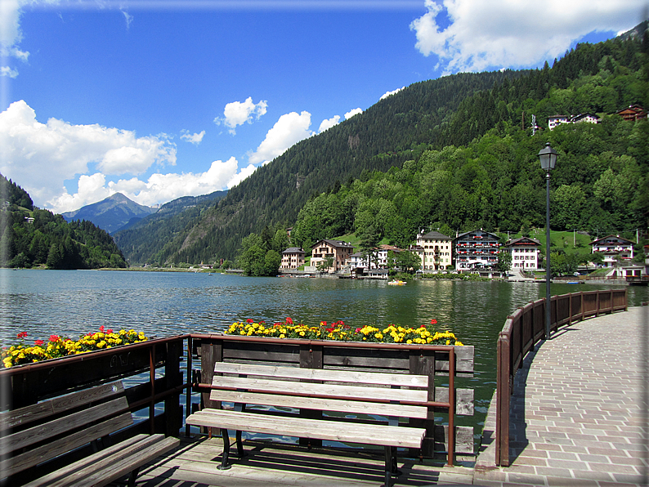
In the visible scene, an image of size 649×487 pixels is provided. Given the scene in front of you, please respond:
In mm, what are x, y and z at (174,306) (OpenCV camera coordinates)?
(-16999, 7179, 46750)

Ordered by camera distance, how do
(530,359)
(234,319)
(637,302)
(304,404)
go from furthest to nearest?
(637,302), (234,319), (530,359), (304,404)

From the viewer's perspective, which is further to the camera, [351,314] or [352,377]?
[351,314]

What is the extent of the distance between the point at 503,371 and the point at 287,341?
2.85 metres

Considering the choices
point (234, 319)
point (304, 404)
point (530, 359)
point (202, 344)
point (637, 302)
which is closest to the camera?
point (304, 404)

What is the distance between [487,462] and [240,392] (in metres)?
3.45

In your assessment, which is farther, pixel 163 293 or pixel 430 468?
pixel 163 293

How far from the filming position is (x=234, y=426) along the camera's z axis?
191 inches

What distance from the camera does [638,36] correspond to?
4277mm

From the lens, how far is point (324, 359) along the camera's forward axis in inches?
224

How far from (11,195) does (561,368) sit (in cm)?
1254

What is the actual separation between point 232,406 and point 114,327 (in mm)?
26988

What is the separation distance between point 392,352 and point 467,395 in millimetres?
1079

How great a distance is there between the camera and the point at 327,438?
4508 millimetres

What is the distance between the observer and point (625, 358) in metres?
12.4

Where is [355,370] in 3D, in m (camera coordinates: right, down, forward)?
(0.44, 1.79, 5.81)

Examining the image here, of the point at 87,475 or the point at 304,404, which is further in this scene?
the point at 304,404

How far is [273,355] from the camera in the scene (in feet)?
19.3

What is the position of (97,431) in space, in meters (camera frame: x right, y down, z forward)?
(-2.47, 2.05, 4.49)

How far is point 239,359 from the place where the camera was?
597 centimetres

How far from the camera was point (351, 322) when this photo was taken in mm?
33094

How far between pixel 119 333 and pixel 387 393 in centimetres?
472

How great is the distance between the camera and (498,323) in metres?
31.4
